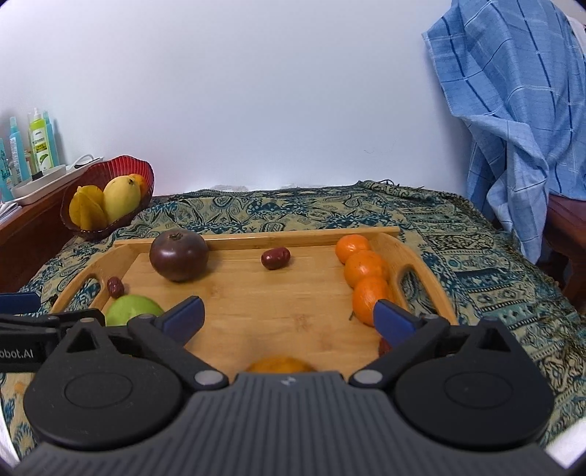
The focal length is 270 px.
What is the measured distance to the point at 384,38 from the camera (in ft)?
1.583

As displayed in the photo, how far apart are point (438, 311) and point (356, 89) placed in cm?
53.2

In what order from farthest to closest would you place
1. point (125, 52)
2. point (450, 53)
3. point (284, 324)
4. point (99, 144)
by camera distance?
1. point (99, 144)
2. point (125, 52)
3. point (450, 53)
4. point (284, 324)

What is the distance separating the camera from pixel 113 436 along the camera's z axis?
0.032 meters

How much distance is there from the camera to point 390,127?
0.588 metres

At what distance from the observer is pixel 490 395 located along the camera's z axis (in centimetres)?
4.0

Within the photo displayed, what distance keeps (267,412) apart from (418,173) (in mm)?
704

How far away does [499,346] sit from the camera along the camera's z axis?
6.2 centimetres

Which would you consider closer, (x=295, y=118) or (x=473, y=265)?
(x=473, y=265)

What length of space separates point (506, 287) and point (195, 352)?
0.341 meters

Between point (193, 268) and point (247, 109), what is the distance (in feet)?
1.455

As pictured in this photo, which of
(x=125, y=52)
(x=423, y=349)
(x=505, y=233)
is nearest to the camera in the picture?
(x=423, y=349)

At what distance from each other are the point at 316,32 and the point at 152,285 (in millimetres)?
590

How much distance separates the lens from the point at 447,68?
1.539 feet

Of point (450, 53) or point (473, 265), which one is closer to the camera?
point (473, 265)

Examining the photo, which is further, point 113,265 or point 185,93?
point 185,93

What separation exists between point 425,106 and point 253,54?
0.424 metres

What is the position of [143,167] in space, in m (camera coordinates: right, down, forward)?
(-0.316, -0.141, 0.510)

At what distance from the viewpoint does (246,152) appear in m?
0.630

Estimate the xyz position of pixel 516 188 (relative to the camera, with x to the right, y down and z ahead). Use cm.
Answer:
(41.8, -8.3, 37.5)

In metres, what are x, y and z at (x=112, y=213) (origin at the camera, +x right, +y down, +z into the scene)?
(-0.321, -0.036, 0.414)

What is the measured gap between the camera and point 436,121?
570mm

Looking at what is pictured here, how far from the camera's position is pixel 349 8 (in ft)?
1.485
